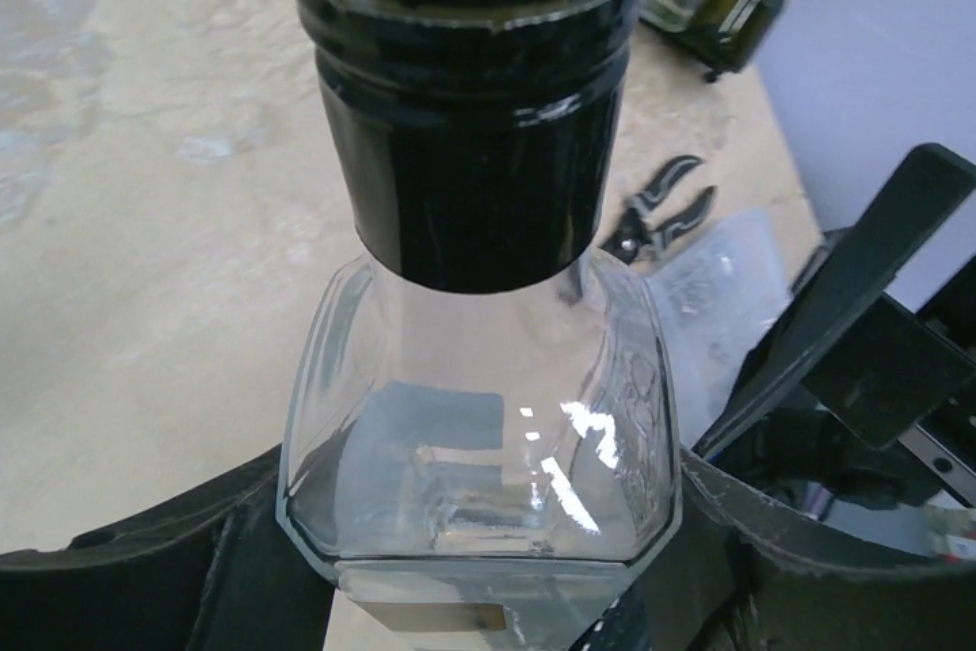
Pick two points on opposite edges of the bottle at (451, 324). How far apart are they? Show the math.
Actual size ≈ 5.8 cm
Opposite edges: (313, 324), (656, 324)
Apparent size = 656 - 313 = 343 px
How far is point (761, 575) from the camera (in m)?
0.063
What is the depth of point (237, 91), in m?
0.286
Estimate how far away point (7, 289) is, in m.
0.230
